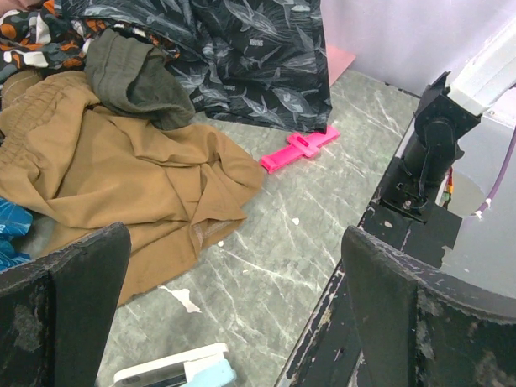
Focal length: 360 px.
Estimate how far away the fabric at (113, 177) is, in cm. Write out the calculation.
Actual span ≈ 29.6 cm
Endpoints: (10, 105), (208, 244)
Apparent span = √((208 − 10)² + (244 − 105)²) = 242 px
Distance = focal length × actual span ÷ apparent span = 360 × 29.6 ÷ 242 = 44.0 cm
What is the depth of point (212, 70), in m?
0.627
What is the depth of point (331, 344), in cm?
38.5
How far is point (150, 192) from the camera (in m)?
0.461
